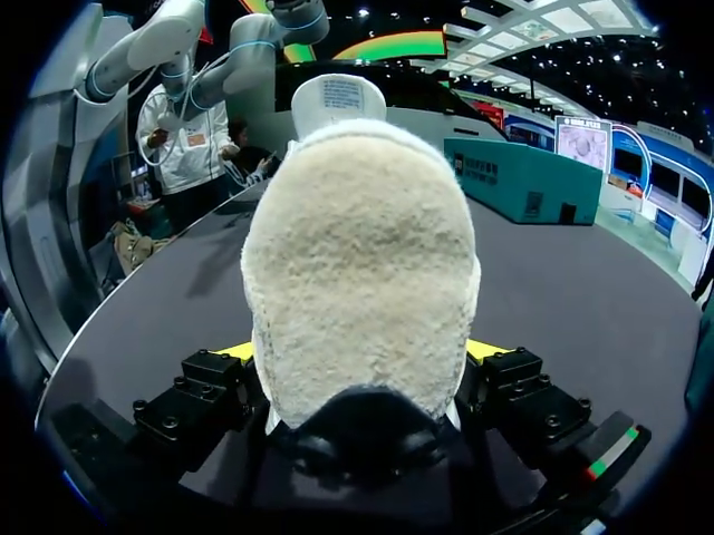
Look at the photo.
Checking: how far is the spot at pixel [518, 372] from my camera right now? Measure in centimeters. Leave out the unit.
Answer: 6.1
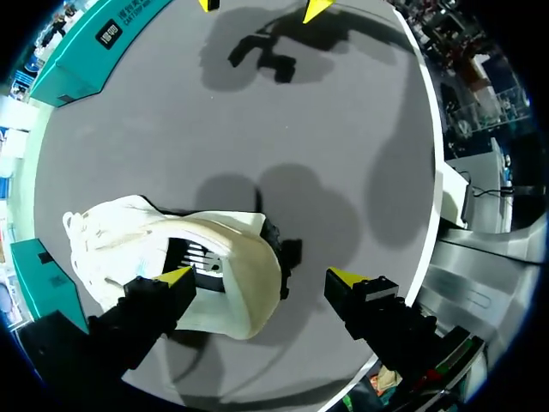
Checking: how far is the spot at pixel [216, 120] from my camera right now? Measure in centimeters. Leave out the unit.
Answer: 18.9
